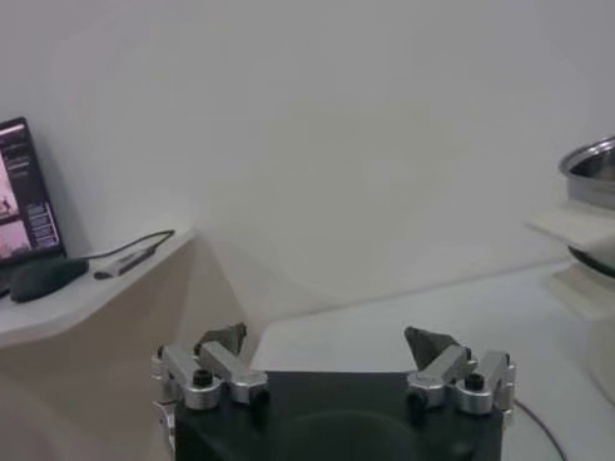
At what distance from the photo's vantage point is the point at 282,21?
638 millimetres

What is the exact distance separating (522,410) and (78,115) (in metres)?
0.78

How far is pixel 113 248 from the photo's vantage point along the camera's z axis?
76.0 centimetres

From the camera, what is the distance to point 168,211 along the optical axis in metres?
0.73

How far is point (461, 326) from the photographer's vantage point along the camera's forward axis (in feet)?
1.82

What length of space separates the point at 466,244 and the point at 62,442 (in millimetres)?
939

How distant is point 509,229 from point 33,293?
26.73 inches

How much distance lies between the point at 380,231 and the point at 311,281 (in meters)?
0.15

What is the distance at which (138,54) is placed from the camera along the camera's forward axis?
2.233 feet

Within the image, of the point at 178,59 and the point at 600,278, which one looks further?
the point at 178,59

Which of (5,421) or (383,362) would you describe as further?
(5,421)

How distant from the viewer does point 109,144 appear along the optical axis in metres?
0.72

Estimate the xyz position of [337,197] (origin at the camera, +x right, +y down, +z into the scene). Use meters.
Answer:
(0.050, -0.054, 0.685)

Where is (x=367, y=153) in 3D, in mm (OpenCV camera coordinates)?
(96, -122, 662)

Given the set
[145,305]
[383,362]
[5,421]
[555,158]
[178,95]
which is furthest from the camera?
[5,421]

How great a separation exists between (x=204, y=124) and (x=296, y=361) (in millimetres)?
407

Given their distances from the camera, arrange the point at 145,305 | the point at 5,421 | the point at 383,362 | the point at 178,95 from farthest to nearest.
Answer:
the point at 5,421 > the point at 145,305 > the point at 178,95 > the point at 383,362

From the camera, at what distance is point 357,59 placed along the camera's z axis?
0.63 m

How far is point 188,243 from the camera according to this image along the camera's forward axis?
742 mm

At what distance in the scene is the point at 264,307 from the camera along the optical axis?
74.9 cm

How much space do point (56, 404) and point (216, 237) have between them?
53.3 centimetres

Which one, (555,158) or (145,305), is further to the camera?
(145,305)

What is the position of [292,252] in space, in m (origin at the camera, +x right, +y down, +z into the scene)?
(-0.026, 0.038, 0.717)
